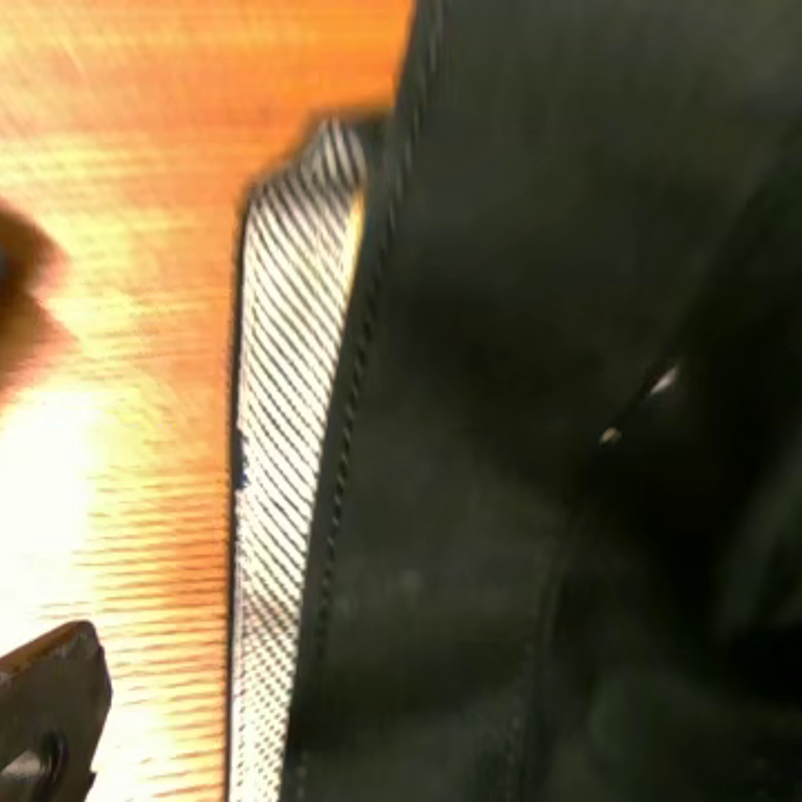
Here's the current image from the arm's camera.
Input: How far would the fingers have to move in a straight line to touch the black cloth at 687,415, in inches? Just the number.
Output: 2.8
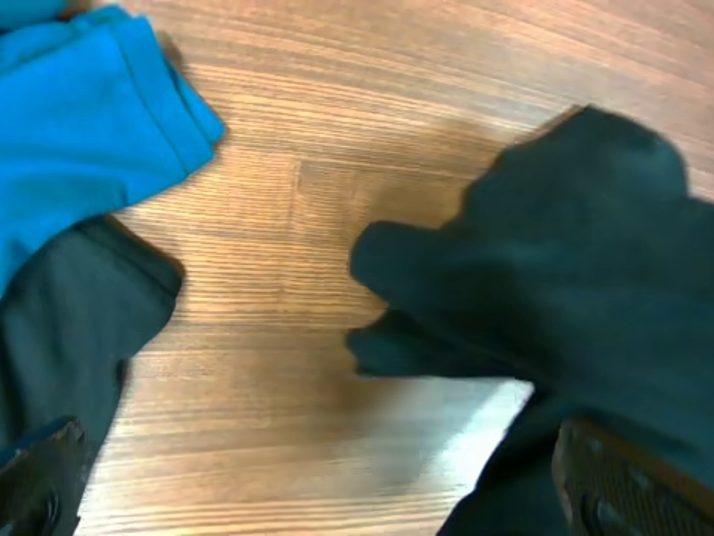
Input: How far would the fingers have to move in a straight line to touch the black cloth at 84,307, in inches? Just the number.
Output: 7.6
